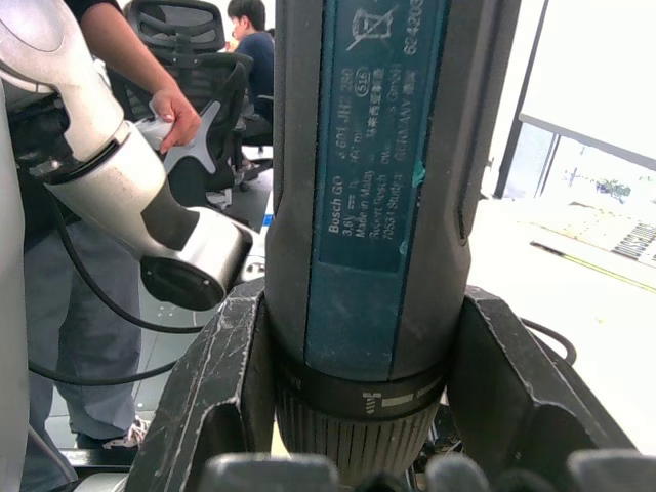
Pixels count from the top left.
Does the spot at pixel (445,367) appear closer to the camera than the spot at pixel (510,205) in this picture? yes
Measure the straight-line distance from the spot at pixel (428,310) to the spot at pixel (587,240). Measure in cm. Digits only. 58.9
At what distance from the camera does the spot at pixel (593,232) appear? Measure in cm. Digits only. 57.5
is the spot at pixel (587,240) closer than 20 centimeters to the camera no
Give me the depth of the spot at pixel (314,223). Measure in cm. Digits only. 6.3
What's the camera depth reading for the spot at pixel (428,310)? Measure in cm. Digits only. 6.7
For the log: distance between the spot at pixel (593,232) and the spot at pixel (314,223)? Measure in cm. Digits only. 63.7
